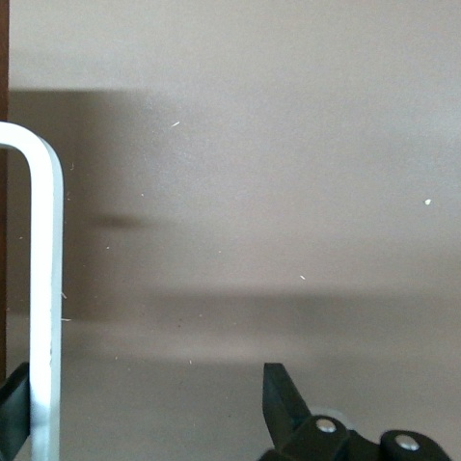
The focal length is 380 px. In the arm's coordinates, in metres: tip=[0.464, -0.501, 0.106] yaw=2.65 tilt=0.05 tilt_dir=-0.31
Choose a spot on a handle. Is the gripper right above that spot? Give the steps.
Handle: pixel (45, 288)
Spot straight below the gripper: (172, 306)
Offset right in the image ≈ -0.032 m
Offset up in the image ≈ 0.047 m
Image right, in the arm's axes = (cos(yaw), sin(yaw)) = (cos(2.65), sin(2.65)) = (-0.882, 0.472)
Image up, in the arm's axes = (-sin(yaw), cos(yaw)) = (-0.472, -0.882)
Move = offset right × image right + offset up × image up = -0.032 × (-0.882, 0.472) + 0.047 × (-0.472, -0.882) = (0.006, -0.057) m
New position = tip + move = (0.464, -0.501) + (0.006, -0.057) = (0.470, -0.558) m
Length of the move = √(0.006² + (-0.057)²) = 0.057 m
Lined up (within 0.02 m)? 0.057 ≥ 0.02, so no
